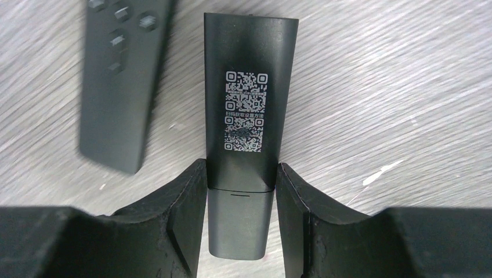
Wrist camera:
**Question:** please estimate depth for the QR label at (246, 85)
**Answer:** Around 11 centimetres.

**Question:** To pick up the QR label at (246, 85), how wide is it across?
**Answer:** Around 2 centimetres.

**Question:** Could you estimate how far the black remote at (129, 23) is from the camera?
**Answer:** Around 11 centimetres.

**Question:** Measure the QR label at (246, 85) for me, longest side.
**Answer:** Around 4 centimetres.

